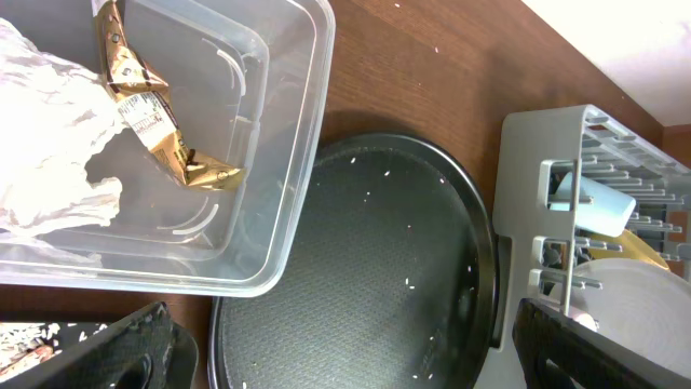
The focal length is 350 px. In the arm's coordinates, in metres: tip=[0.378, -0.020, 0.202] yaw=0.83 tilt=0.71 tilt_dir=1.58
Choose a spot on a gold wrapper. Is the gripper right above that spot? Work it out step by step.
Gold wrapper: at (137, 88)
Going straight down, the gripper lands at: (201, 239)
Error right in the image ~ -0.045 m
Error up in the image ~ 0.100 m
Image right, in the arm's axes = (cos(yaw), sin(yaw)) = (cos(0.83), sin(0.83)) = (0.675, 0.738)
Image up, in the arm's axes = (-sin(yaw), cos(yaw)) = (-0.738, 0.675)
Move = error right * image right + error up * image up = -0.045 * (0.675, 0.738) + 0.100 * (-0.738, 0.675) = (-0.104, 0.034) m
Goal = tip + move = (0.378, -0.020) + (-0.104, 0.034) = (0.274, 0.014) m
Length of the move = sqrt((-0.104)**2 + 0.034**2) = 0.109 m
Lined up (within 0.02 m)? 0.109 >= 0.02, so no
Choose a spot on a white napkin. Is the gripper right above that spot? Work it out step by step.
White napkin: at (61, 120)
Going straight down, the gripper lands at: (201, 239)
Error right in the image ~ -0.084 m
Error up in the image ~ 0.077 m
Image right, in the arm's axes = (cos(yaw), sin(yaw)) = (cos(0.83), sin(0.83)) = (0.675, 0.738)
Image up, in the arm's axes = (-sin(yaw), cos(yaw)) = (-0.738, 0.675)
Move = error right * image right + error up * image up = -0.084 * (0.675, 0.738) + 0.077 * (-0.738, 0.675) = (-0.114, -0.010) m
Goal = tip + move = (0.378, -0.020) + (-0.114, -0.010) = (0.264, -0.030) m
Length of the move = sqrt((-0.114)**2 + (-0.010)**2) = 0.114 m
Lined up (within 0.02 m)? 0.114 >= 0.02, so no
